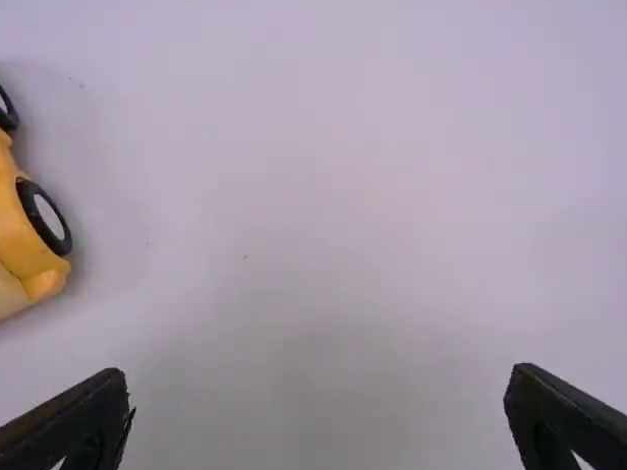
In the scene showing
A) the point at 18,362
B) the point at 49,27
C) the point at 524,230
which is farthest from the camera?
the point at 524,230

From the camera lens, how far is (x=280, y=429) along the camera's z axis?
0.148 metres

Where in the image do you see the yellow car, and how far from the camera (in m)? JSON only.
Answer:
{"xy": [20, 228], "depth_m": 0.116}

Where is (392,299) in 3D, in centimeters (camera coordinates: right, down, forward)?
(3.3, 2.7, 16.7)

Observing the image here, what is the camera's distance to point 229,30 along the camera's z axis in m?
0.173

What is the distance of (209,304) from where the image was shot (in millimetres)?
151

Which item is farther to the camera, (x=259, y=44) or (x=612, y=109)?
(x=612, y=109)

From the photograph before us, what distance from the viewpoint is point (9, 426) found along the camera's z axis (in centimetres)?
6.7

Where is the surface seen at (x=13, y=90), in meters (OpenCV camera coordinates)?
(-0.112, -0.054, 0.150)

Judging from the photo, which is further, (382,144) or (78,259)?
(382,144)

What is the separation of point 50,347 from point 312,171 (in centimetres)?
11.7

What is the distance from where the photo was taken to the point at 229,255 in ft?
0.511

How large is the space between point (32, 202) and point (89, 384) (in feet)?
0.234

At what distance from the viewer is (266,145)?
0.548 ft

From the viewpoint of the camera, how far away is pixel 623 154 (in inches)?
8.22

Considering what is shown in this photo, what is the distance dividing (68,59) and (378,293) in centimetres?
15.4

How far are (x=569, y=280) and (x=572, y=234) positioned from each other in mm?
23

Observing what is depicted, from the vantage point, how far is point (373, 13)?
0.190 m
